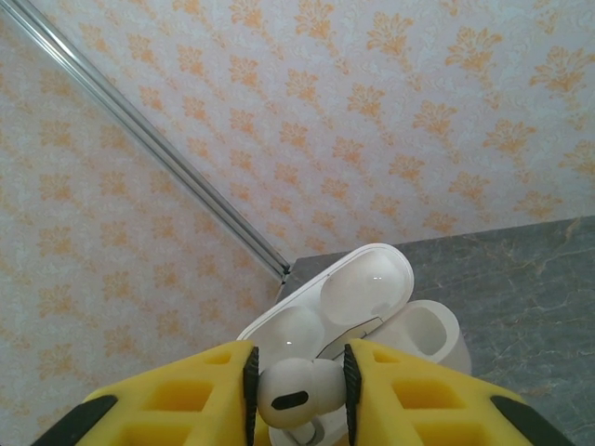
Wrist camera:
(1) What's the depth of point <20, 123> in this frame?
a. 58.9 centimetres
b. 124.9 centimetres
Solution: a
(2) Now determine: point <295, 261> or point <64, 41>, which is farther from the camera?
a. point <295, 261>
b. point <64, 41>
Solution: a
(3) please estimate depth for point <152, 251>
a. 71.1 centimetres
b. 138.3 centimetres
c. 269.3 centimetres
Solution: a
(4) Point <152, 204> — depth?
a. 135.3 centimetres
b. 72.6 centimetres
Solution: b
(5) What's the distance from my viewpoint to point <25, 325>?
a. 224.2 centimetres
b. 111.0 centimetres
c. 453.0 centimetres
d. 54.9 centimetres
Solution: d
